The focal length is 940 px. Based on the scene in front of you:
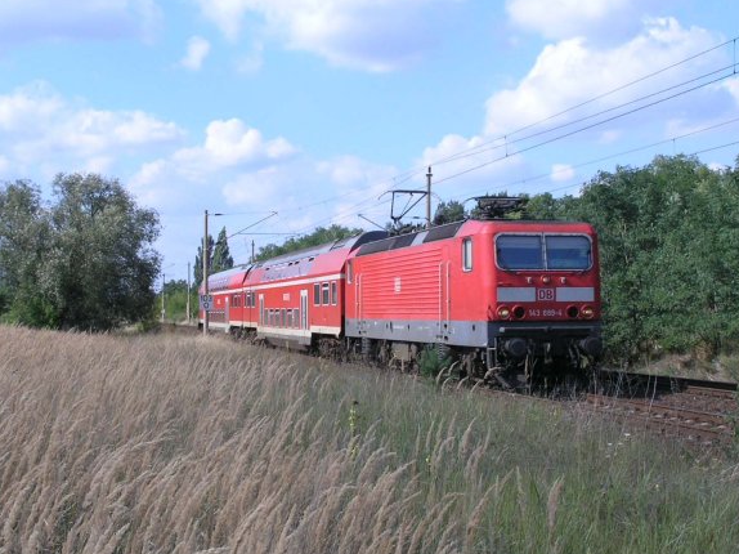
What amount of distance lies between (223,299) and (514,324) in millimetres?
29580

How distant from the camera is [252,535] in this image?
298cm

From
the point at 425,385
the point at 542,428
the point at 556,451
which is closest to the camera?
the point at 556,451

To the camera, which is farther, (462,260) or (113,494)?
(462,260)

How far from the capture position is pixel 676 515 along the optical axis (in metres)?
5.22

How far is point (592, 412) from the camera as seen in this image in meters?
9.94

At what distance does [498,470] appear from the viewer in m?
6.26

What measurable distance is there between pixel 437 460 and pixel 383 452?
1.08ft

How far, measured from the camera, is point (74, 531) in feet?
10.1

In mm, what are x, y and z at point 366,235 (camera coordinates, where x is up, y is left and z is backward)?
(1096, 72, -24627)

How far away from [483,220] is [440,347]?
109 inches

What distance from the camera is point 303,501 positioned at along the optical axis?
3.95 metres

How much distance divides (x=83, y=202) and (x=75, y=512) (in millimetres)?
46638

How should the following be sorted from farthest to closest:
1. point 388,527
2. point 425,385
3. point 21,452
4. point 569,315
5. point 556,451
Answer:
point 569,315, point 425,385, point 556,451, point 21,452, point 388,527

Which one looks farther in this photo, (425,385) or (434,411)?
(425,385)

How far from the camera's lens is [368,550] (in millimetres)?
3025

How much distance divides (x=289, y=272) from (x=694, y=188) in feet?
42.6

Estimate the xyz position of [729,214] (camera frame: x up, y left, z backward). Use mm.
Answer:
(1493, -8635, -22150)

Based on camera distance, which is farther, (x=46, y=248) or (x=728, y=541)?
(x=46, y=248)

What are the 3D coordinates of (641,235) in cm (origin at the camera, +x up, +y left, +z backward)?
(117, -767, -2606)

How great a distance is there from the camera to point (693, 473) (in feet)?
22.8

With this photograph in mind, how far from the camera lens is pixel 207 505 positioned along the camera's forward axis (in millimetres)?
3834

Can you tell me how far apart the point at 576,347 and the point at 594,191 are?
11691mm
